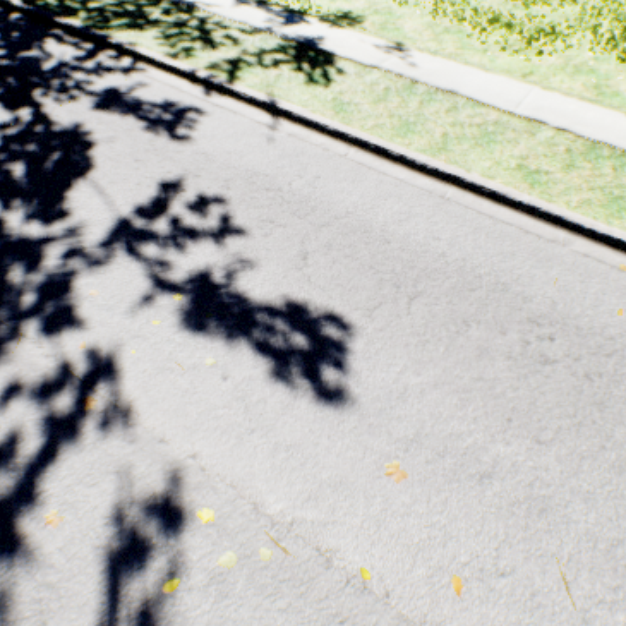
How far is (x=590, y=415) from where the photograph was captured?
14.2 feet

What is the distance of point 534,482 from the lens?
3.91 m

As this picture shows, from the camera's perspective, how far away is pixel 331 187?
20.2ft

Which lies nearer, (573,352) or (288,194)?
(573,352)

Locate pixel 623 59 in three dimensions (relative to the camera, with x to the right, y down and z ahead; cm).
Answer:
(565, -463, 949)

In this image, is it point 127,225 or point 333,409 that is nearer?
point 333,409

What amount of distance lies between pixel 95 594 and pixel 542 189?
18.9 ft

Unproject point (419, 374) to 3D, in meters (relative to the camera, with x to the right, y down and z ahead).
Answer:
(0.85, 0.47, 4.45)

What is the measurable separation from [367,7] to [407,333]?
8.69m

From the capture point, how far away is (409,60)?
28.2 feet

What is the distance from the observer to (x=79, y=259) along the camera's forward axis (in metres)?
5.02

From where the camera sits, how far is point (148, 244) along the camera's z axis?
523 centimetres

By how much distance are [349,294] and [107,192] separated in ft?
9.32

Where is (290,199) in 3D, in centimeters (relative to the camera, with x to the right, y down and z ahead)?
(-24, -126, 592)

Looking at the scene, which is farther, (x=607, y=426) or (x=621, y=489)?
(x=607, y=426)

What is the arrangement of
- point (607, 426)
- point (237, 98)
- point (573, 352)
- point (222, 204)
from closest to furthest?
point (607, 426), point (573, 352), point (222, 204), point (237, 98)

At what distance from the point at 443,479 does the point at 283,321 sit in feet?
5.78

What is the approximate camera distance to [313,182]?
6185 mm

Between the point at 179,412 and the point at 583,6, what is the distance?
1315 cm

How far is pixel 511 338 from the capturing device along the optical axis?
15.7 ft

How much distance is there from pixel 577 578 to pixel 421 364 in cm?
172

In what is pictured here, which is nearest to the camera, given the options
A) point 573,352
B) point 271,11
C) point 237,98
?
point 573,352

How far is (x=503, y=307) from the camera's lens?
5.05 m
